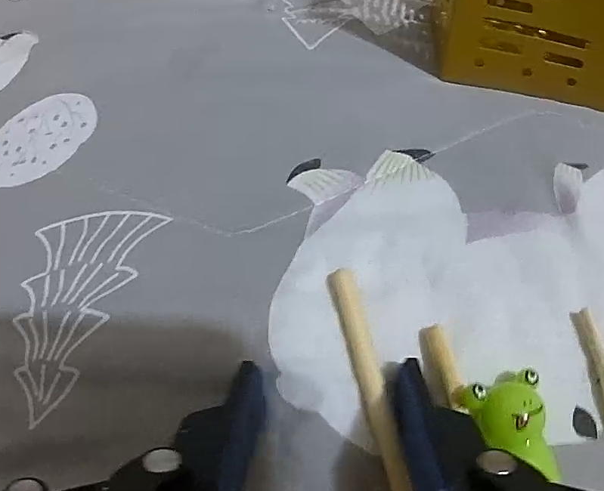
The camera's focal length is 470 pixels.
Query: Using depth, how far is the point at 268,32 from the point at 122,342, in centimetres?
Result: 16 cm.
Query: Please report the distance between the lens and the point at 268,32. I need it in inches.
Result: 9 in.
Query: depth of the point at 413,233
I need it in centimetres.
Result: 15 cm.
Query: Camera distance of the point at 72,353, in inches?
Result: 5 in.
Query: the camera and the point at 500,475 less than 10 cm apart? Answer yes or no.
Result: Yes.
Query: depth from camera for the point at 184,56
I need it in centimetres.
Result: 21 cm.
